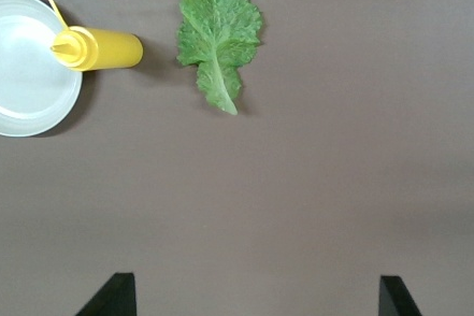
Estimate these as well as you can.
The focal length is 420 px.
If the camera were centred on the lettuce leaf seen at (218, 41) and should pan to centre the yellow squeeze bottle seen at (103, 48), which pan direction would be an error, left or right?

right

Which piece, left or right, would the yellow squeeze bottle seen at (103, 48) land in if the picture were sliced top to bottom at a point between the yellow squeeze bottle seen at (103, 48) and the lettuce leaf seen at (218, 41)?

left

